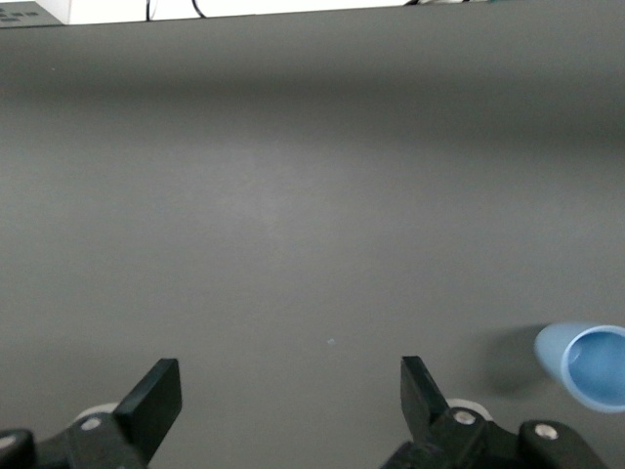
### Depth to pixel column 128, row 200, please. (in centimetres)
57.5 centimetres.

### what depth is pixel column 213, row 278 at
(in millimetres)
543 millimetres.

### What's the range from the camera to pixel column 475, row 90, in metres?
0.502 metres.

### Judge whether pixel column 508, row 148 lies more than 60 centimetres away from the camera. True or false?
False.

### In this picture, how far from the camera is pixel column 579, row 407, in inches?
17.9 inches.

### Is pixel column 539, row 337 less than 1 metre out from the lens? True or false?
True.

